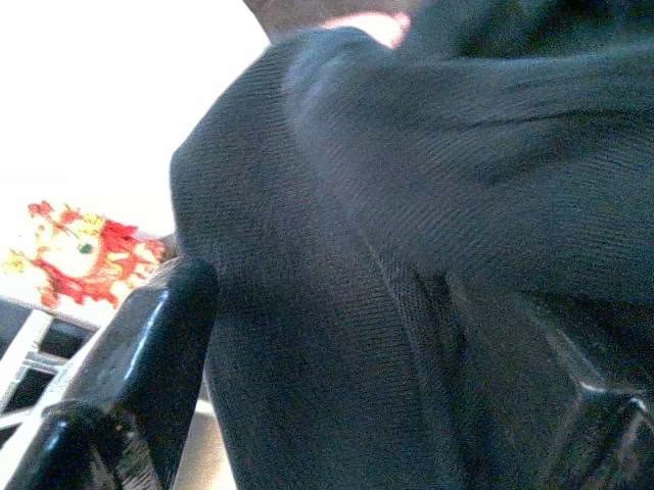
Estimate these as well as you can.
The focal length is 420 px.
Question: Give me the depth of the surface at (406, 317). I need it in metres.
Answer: 0.089 m

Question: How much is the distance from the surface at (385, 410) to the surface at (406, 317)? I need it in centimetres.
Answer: 2.3 cm

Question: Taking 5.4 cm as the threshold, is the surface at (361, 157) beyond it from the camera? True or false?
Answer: true

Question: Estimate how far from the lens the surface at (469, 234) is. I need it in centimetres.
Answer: 6.6 cm

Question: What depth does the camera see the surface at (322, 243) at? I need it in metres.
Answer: 0.098 m

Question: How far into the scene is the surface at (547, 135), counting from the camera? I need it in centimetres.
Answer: 6.0 cm

